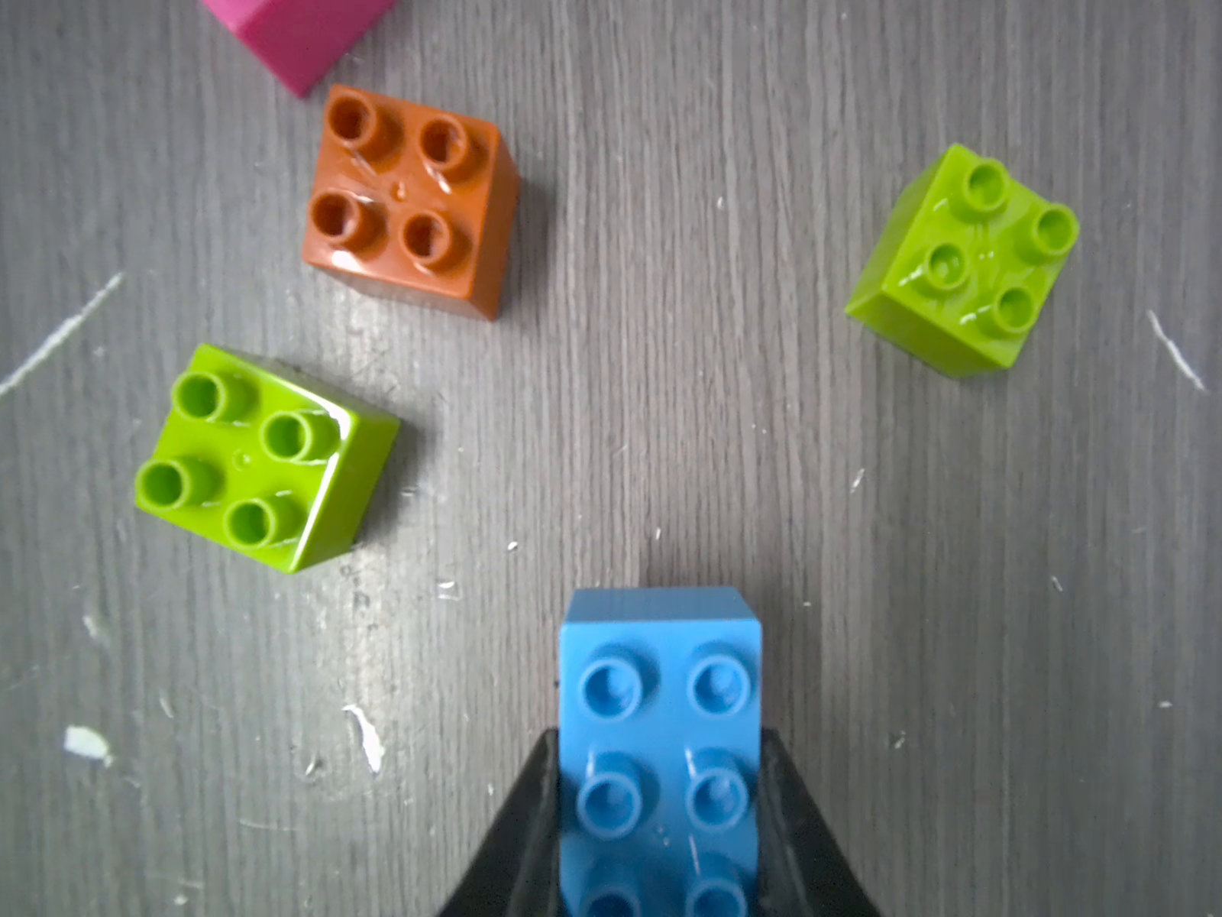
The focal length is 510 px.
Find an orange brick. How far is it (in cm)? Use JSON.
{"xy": [414, 199], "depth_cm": 9.7}
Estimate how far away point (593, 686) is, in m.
0.075
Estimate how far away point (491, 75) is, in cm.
11.6
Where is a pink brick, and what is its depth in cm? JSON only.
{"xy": [296, 33], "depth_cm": 10.2}
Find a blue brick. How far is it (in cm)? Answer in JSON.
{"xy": [658, 651], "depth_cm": 7.5}
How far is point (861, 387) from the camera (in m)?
0.122
